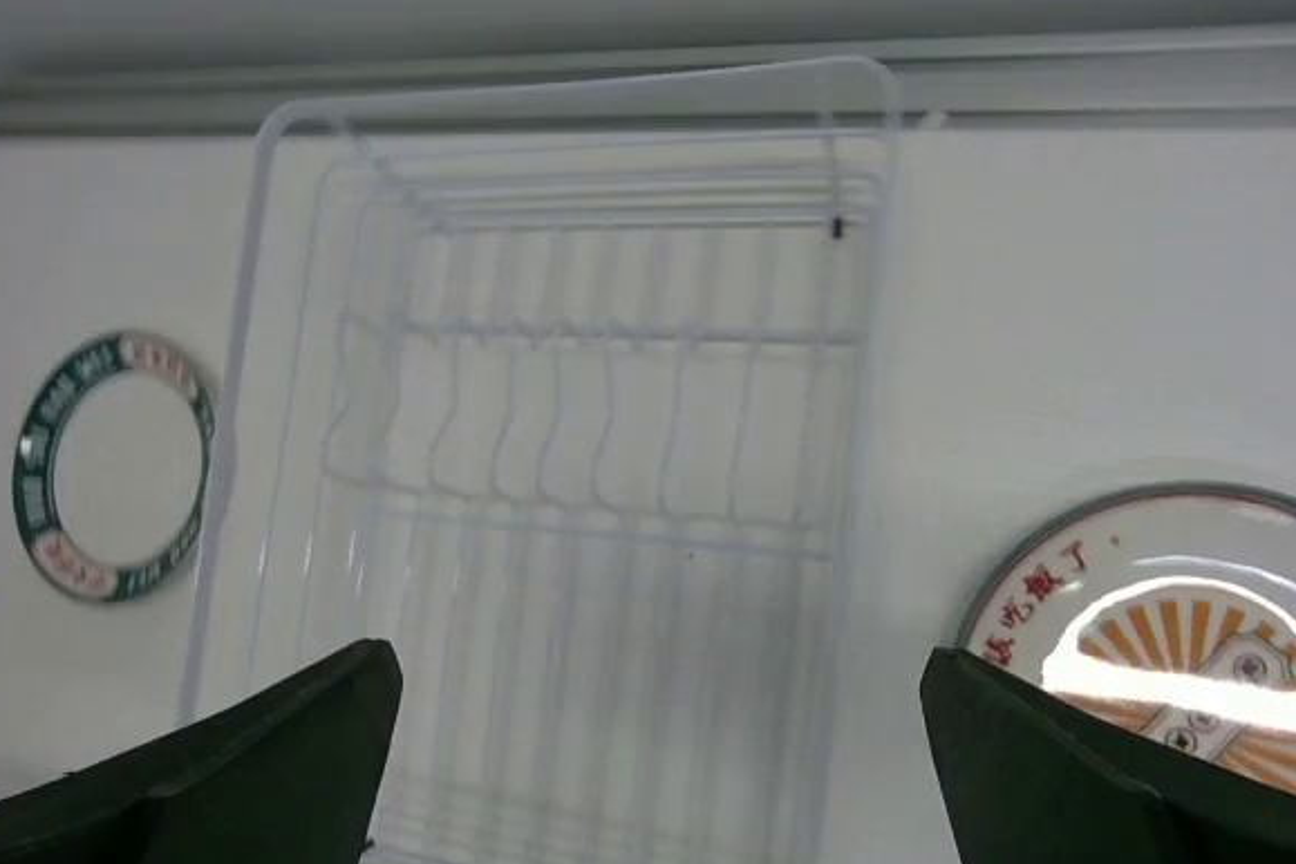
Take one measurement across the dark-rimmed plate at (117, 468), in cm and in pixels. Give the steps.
Physical span ≈ 18.2 cm
Edge pixels: (96, 603), (126, 331)
Apparent span = √((126 − 96)² + (603 − 331)²) = 274 px
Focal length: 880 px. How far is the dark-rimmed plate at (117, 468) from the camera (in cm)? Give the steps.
Depth = focal length × physical span ÷ apparent span = 880 × 18.2 ÷ 274 = 58.5 cm
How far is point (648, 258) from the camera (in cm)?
48.3
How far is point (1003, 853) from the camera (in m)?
0.114
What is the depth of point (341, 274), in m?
0.548
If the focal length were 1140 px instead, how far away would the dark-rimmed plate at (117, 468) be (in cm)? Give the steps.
Depth = focal length × physical span ÷ apparent span = 1140 × 18.2 ÷ 274 = 75.7 cm
